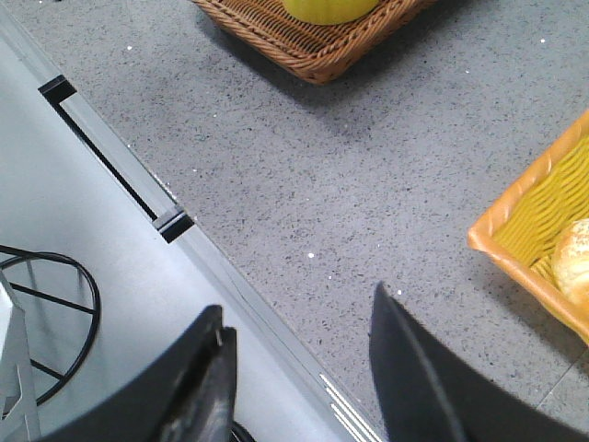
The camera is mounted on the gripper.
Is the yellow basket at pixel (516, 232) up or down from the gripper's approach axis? Down.
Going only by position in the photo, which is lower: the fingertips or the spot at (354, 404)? The spot at (354, 404).
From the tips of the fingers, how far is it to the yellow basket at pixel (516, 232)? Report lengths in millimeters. 223mm.
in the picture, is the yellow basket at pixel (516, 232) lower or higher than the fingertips Higher.
